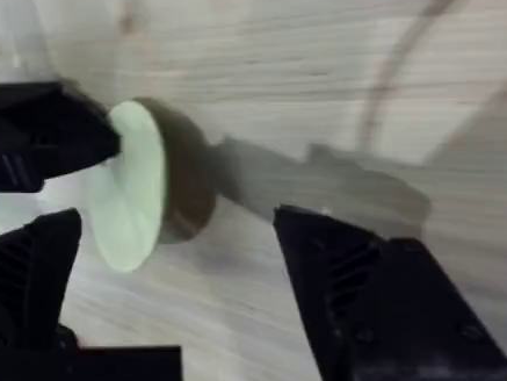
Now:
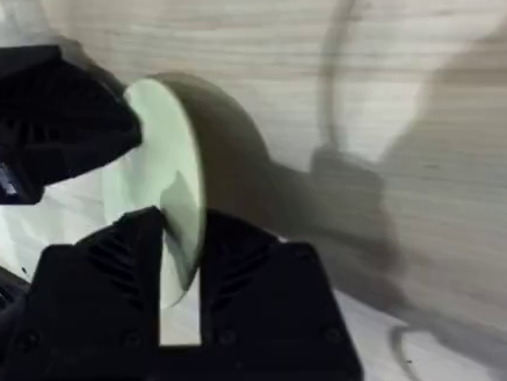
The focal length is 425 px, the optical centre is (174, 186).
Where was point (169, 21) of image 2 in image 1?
[146, 66]
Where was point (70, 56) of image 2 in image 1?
[67, 89]
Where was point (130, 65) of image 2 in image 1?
[113, 97]
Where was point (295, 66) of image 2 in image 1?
[230, 96]
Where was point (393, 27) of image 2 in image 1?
[287, 69]
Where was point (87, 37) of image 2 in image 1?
[81, 78]
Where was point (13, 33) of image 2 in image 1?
[24, 74]
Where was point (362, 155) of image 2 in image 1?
[276, 156]
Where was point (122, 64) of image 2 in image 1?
[107, 96]
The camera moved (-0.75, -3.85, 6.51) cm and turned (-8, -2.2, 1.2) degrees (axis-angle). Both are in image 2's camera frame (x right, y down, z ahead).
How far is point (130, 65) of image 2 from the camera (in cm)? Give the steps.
Match in image 1: (113, 97)
Lens distortion: small
Corrected for the turn = (113, 97) rotated by (8, 2.2, -1.2) degrees = (125, 35)
Parallax in y = 35 - 65 = -30 px
Pixels from centre = 35 - 186 = -151 px
Depth = (focal length · move down - pixels from centre · move ahead) / parallax = (425 · (-3.85) - (-151) · 6.51) / (-30) = (-1636.25 - (-983.01)) / (-30) = -653.24 / (-30) = 21.8 cm
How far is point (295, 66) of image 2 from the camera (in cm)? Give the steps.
Match in image 1: (230, 96)
Lens distortion: small
Corrected for the turn = (230, 96) rotated by (8, 2.2, -1.2) degrees = (247, 30)
Parallax in x = 247 - 295 = -48 px
Pixels from centre = 247 - 174 = 73 px
Depth = (focal length · move right - pixels from centre · move ahead) / parallax = (425 · (-0.75) - 73 · 6.51) / (-48) = (-318.75 - 475.23) / (-48) = -793.98 / (-48) = 16.5 cm
